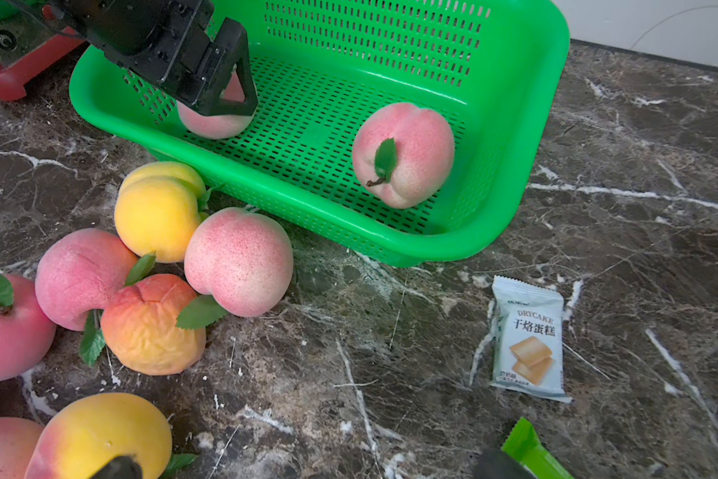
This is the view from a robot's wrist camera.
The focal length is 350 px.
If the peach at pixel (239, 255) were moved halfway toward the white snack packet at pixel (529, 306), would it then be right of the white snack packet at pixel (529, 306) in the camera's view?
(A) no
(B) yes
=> A
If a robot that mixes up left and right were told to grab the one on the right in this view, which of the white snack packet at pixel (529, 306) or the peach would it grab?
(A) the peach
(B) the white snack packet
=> A
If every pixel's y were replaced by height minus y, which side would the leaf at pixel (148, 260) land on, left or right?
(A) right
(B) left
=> B
